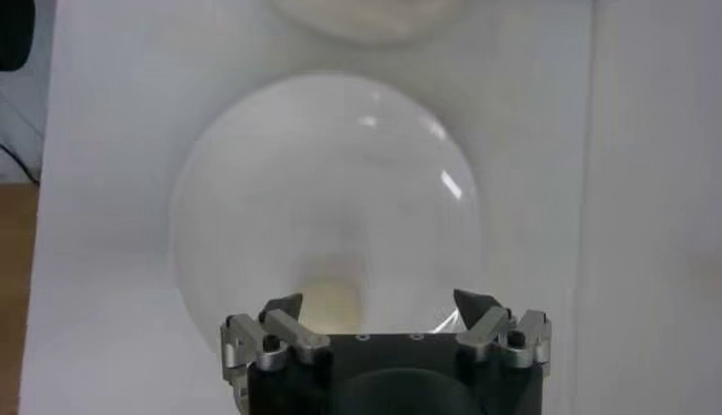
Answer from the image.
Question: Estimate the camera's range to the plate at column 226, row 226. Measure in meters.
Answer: The camera is 0.344 meters from the plate at column 226, row 226.

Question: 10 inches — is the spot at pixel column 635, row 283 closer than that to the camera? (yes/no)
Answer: No

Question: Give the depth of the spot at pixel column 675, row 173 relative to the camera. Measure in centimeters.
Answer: Depth: 53.2 centimeters.

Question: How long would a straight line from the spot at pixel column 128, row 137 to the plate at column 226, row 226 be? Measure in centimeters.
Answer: ~11.5 centimeters

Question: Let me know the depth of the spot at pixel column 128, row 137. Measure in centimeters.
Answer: Somewhere near 32.7 centimeters.

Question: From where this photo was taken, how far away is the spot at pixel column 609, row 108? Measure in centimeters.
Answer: Roughly 49.0 centimeters from the viewpoint.

